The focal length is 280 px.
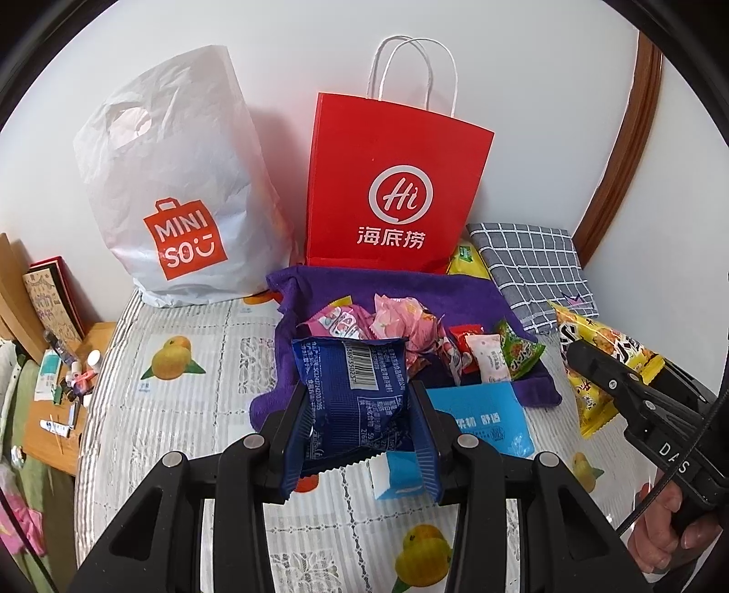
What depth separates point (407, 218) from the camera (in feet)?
1.161

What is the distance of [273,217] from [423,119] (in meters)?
0.219

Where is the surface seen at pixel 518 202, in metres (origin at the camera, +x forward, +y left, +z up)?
(0.480, -0.331, 0.237)

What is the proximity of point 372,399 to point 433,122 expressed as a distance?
313 mm

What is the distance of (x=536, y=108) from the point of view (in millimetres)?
324

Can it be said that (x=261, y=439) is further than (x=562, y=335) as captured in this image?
No

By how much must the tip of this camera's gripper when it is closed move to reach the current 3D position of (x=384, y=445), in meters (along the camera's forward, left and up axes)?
(-0.031, -0.010, -0.015)

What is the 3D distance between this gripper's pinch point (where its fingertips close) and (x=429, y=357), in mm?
217

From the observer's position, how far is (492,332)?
1.206 ft

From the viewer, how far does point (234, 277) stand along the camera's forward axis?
1.073ft

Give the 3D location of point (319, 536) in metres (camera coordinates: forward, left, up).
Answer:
(0.184, 0.034, -0.187)

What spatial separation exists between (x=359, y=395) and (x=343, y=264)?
1.012ft

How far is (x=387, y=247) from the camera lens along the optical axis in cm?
38.5

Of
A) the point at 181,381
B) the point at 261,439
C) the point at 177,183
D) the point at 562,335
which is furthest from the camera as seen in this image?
the point at 181,381

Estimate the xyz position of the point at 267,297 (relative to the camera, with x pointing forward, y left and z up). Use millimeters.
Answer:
(381, 129, 28)

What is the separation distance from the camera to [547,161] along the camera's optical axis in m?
0.411

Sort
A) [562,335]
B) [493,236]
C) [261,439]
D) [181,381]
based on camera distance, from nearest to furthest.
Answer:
1. [261,439]
2. [562,335]
3. [181,381]
4. [493,236]

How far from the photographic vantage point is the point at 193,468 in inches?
2.56

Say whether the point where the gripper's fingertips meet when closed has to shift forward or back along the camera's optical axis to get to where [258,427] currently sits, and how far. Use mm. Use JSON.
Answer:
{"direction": "forward", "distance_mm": 107}

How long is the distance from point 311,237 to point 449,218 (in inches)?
7.54

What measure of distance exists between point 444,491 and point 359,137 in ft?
1.052

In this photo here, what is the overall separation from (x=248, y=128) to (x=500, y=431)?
40.0 cm

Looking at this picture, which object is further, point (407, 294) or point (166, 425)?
point (407, 294)

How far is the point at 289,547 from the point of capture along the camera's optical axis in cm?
17.1

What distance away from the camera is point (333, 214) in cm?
33.7

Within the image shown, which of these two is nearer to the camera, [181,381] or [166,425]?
[166,425]

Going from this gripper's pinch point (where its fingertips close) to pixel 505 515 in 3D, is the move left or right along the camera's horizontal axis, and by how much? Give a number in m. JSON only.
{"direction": "right", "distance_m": 0.033}
